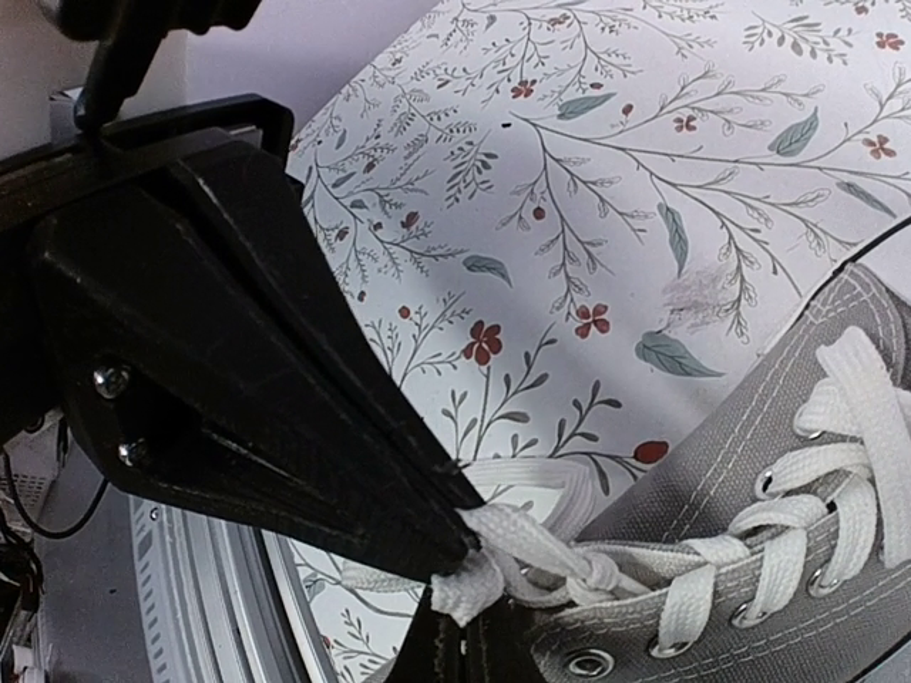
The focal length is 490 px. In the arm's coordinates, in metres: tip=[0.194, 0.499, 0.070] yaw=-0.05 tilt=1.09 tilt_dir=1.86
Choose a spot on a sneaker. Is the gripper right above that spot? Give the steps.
Sneaker: at (750, 562)
Where the gripper would land: (463, 587)
Gap right in the image: about 0.057 m
Gap up in the image: about -0.003 m
Image right, in the arm's axes = (cos(yaw), sin(yaw)) = (cos(-0.05), sin(-0.05)) = (0.999, -0.050)
Image up, in the arm's axes = (-sin(yaw), cos(yaw)) = (0.050, 0.999)
Move = gap right * image right + gap up * image up = 0.057 * (0.999, -0.050) + (-0.003) * (0.050, 0.999) = (0.057, -0.006) m
Target = tip + move = (0.194, 0.499) + (0.057, -0.006) = (0.251, 0.493) m
Length of the move = sqrt(0.057^2 + (-0.006)^2) = 0.057 m
Lined up (within 0.02 m)? 0.057 >= 0.02, so no
